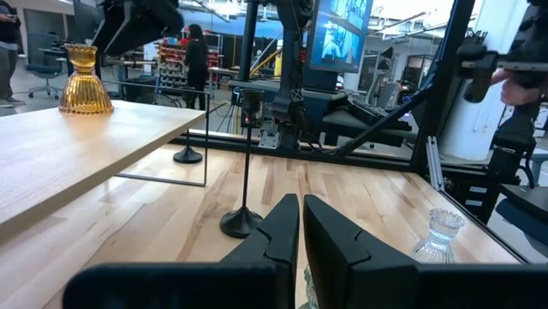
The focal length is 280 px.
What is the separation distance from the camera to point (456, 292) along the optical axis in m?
0.035

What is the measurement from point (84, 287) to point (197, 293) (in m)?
0.015

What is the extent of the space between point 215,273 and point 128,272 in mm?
11

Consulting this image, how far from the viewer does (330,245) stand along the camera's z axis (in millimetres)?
71

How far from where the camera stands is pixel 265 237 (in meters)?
0.070

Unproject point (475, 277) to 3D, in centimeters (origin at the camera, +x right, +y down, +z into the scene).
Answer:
(2.6, 1.5, 3.5)

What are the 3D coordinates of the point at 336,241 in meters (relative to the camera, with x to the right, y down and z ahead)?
(0.015, 0.021, 0.068)

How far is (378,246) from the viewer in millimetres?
65

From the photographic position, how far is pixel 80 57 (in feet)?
1.324

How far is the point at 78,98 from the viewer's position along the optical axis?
0.423m

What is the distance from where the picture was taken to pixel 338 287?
66 millimetres

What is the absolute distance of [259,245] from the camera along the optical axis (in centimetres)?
6.6

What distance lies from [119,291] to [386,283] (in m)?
0.038

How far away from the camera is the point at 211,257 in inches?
12.28

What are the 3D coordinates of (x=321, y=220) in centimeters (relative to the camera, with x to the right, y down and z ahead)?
(1.3, 1.8, 8.2)

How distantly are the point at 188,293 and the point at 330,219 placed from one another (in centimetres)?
5.4

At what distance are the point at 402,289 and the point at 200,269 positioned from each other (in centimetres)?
2.8
